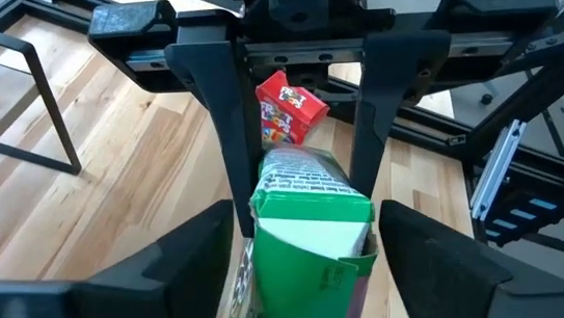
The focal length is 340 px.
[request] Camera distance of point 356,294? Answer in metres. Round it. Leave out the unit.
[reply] 0.08
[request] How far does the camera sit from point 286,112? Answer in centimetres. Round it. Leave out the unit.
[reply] 37
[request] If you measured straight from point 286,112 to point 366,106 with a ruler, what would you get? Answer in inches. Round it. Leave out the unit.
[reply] 10
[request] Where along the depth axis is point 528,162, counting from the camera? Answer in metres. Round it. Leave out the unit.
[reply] 0.58
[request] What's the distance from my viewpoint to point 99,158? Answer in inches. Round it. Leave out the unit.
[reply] 16
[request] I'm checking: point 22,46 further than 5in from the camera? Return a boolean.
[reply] true
